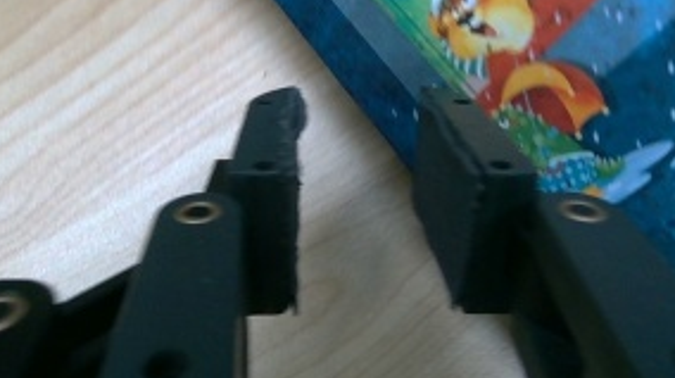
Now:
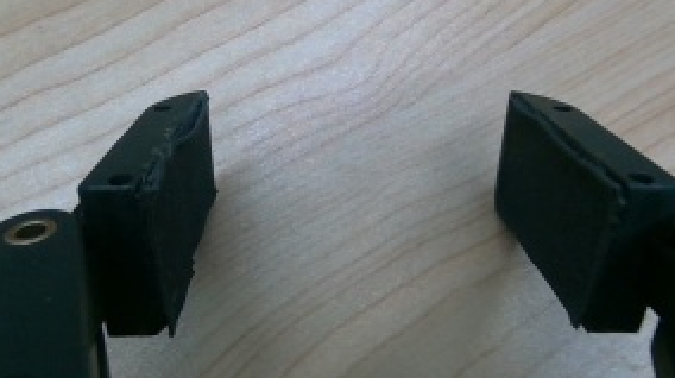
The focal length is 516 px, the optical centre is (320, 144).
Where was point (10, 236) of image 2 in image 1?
on the gripper
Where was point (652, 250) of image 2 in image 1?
on the gripper
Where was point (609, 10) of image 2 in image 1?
hidden
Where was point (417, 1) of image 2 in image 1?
[87, 122]
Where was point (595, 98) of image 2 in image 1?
hidden
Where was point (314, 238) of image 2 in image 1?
out of view
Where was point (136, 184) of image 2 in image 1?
on the gripper
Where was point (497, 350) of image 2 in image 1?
out of view
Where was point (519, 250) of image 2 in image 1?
on the gripper
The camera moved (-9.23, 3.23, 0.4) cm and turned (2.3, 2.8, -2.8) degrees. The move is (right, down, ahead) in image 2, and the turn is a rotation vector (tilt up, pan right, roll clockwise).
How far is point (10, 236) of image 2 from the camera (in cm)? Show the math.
Same point in image 1: it moves with the camera, so can't triangulate
Depth by eye ≈ 6.5 cm
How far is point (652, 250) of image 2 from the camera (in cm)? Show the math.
Same point in image 1: it moves with the camera, so can't triangulate
Depth by eye ≈ 6.8 cm
